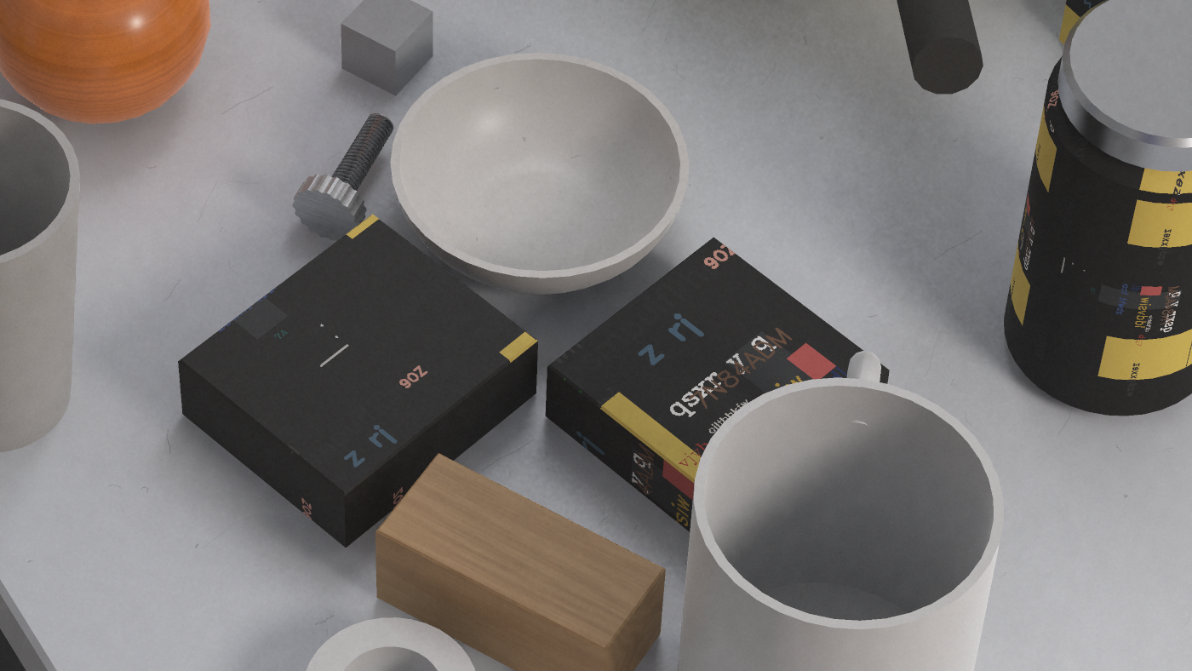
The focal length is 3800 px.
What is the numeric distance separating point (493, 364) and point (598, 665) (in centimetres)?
11.8

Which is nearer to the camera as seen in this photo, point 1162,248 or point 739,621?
point 739,621

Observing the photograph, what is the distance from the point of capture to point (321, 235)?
1.288 metres

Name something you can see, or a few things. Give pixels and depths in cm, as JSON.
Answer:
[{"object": "bolt", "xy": [339, 192], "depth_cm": 127.1}, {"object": "bowl", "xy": [539, 172], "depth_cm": 130.5}]

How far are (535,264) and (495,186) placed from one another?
3.7cm

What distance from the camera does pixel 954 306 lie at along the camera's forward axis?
50.35 inches

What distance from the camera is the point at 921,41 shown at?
1.161 m

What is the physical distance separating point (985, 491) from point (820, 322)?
144mm

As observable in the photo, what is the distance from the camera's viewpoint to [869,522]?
117.2 centimetres

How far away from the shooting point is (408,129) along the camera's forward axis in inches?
50.36

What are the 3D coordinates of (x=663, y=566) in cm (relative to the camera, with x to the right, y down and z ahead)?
(2.2, 7.3, 120.8)

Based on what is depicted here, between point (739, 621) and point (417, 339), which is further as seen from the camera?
point (417, 339)

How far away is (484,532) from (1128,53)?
24.7 centimetres

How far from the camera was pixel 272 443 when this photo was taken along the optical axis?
1.201 metres

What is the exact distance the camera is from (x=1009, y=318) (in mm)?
1255

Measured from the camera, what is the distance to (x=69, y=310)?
1196 millimetres

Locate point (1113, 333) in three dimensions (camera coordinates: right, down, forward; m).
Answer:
(0.165, -0.001, 1.212)
